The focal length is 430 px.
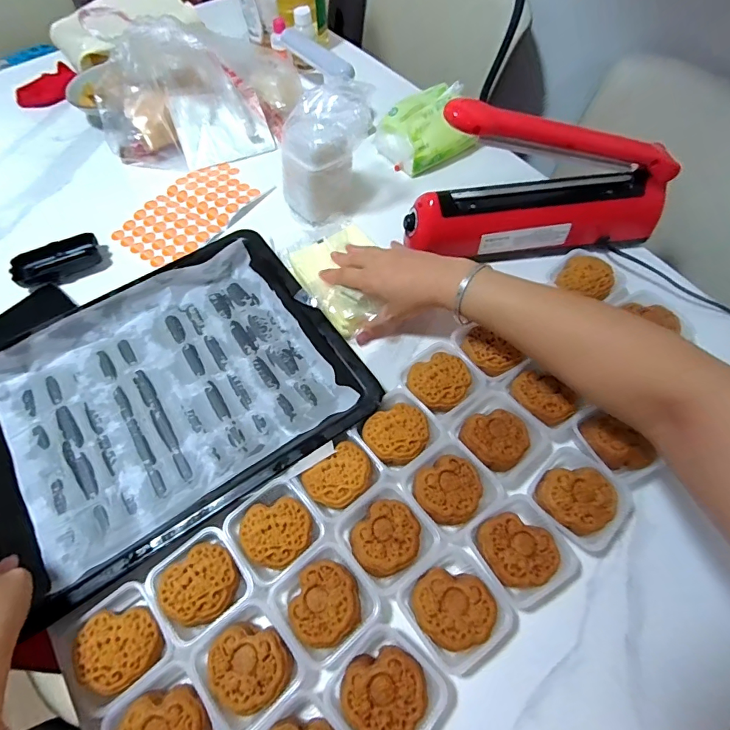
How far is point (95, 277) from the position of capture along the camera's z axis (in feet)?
1.838

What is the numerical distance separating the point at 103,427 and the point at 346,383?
26.8 cm

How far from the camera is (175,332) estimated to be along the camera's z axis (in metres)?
0.513

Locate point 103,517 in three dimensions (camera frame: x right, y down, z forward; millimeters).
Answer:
(-257, 150, 410)

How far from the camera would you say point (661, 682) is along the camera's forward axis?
0.370 m

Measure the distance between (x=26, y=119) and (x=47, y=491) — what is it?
73.0 centimetres

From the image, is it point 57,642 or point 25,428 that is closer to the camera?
point 57,642

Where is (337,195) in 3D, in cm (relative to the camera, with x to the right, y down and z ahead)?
(-3.8, -22.7, 58.2)

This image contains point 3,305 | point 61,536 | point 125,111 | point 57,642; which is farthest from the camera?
point 125,111

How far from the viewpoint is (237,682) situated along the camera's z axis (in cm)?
33.0

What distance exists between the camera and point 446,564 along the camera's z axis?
40.2 cm

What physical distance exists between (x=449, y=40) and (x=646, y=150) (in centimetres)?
56.2

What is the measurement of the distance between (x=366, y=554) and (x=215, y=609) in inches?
5.23

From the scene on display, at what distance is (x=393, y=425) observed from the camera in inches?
16.87

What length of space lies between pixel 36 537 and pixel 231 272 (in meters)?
0.356

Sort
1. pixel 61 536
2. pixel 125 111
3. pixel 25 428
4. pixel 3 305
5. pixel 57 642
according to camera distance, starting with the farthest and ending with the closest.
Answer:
1. pixel 125 111
2. pixel 3 305
3. pixel 25 428
4. pixel 61 536
5. pixel 57 642

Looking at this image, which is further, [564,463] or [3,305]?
[3,305]

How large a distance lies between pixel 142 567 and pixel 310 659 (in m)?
0.168

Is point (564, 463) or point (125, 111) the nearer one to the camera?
point (564, 463)

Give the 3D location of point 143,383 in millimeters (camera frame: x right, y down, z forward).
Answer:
(-255, 21, 482)

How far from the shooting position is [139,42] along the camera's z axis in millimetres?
580

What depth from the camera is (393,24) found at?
90.7cm

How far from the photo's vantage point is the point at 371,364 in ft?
1.661
